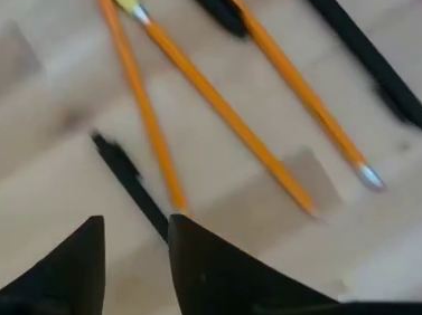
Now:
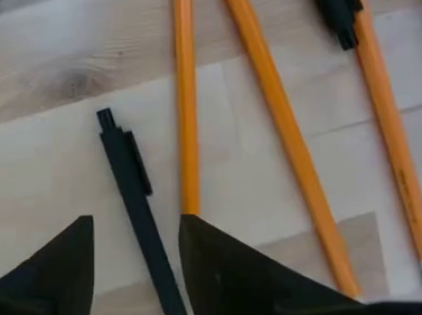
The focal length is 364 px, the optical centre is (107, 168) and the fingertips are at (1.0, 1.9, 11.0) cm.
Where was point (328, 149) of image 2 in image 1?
[256, 108]
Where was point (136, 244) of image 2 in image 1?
[141, 214]
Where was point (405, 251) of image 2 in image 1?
[344, 168]
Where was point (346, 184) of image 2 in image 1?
[279, 131]
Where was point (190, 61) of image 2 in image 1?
[140, 85]
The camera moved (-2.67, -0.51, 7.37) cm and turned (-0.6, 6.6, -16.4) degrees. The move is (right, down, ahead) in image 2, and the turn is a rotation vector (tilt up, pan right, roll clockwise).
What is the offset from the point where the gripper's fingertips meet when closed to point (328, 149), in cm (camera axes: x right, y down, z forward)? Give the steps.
In image 1: (256, 108)
Lens distortion: small
With the camera's turn undone = (256, 108) rotated by (0.6, -6.6, 16.4) degrees = (220, 144)
Parallax in x = 220 − 328 = -108 px
Pixels from centre = 220 − 107 = 113 px
Depth = (focal length × move right − pixels from centre × move ahead) ÷ parallax = (364 × (-2.67) − 113 × 7.37) ÷ (-108) = (-971.88 − 832.81) ÷ (-108) = -1804.69 ÷ (-108) = 16.7 cm
Right of the camera = (x − centre x) × depth ÷ focal length = (328 − 107) × 16.7 ÷ 364 = 10.1 cm
Down from the camera = (y − centre y) × depth ÷ focal length = (149 − 168) × 16.7 ÷ 364 = -0.9 cm
Offset = (right, down, depth) − fingertips = (10.1, -0.9, 16.7) − (1.0, 1.9, 11.0) = (9.1, -2.8, 5.7) cm
Between the fingers? no
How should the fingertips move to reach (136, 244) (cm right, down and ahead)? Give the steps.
In image 1: (141, 214)
Lens distortion: small
With the camera's turn undone = (141, 214) rotated by (0.6, -6.6, 16.4) degrees = (86, 212)
Parallax in x = 86 − 136 = -50 px
Pixels from centre = 86 − 107 = -21 px
Depth = (focal length × move right − pixels from centre × move ahead) ÷ parallax = (364 × (-2.67) − (-21) × 7.37) ÷ (-50) = (-971.88 − (-154.77)) ÷ (-50) = -817.11 ÷ (-50) = 16.3 cm
Right of the camera = (x − centre x) × depth ÷ focal length = (136 − 107) × 16.3 ÷ 364 = 1.3 cm
Down from the camera = (y − centre y) × depth ÷ focal length = (244 − 168) × 16.3 ÷ 364 = 3.4 cm
Offset = (right, down, depth) − fingertips = (1.3, 3.4, 16.3) − (1.0, 1.9, 11.0) = (0.3, 1.5, 5.3) cm
Between the fingers? no
